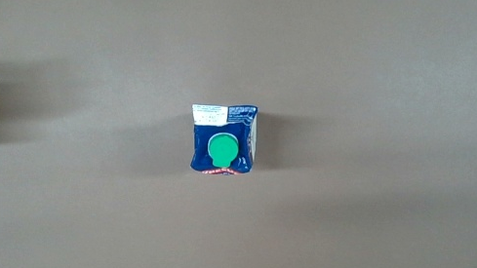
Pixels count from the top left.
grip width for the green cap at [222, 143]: 1.3 in
